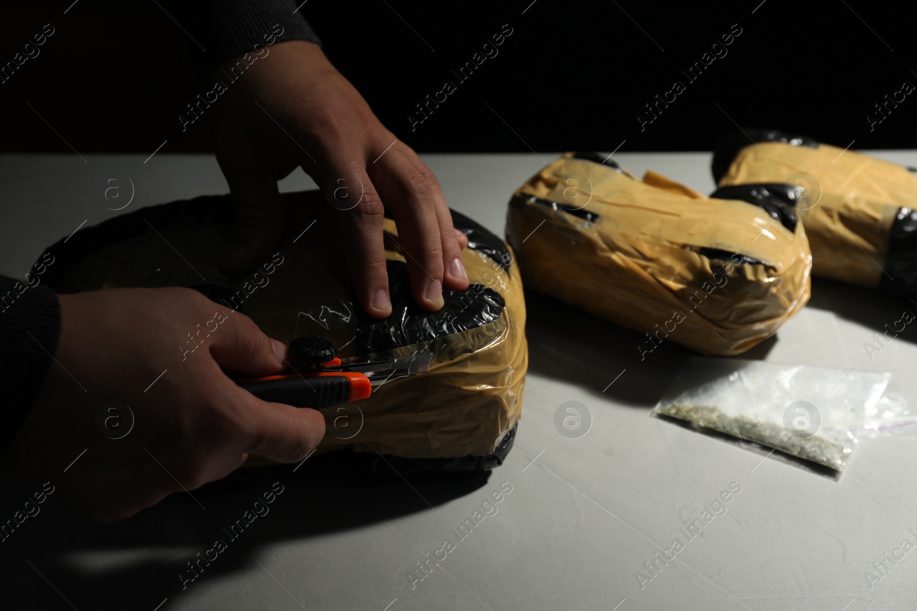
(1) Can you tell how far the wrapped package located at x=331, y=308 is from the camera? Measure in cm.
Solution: 50.1 cm
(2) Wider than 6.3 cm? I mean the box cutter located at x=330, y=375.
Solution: no
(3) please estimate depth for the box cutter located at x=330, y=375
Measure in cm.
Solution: 47.3 cm
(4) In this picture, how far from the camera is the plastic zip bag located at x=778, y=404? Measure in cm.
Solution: 60.9 cm
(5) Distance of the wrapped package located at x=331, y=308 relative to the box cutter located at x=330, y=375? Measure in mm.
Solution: 44 mm
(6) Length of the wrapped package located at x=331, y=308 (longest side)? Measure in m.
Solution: 0.259 m
